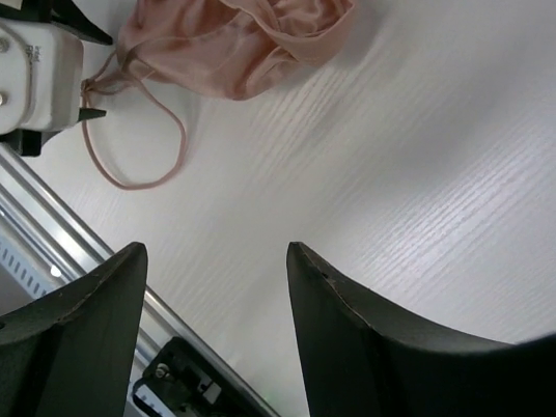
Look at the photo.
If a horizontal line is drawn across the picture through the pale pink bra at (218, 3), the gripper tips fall below it.
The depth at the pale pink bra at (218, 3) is 24.7 centimetres.
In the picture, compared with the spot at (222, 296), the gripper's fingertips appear higher.
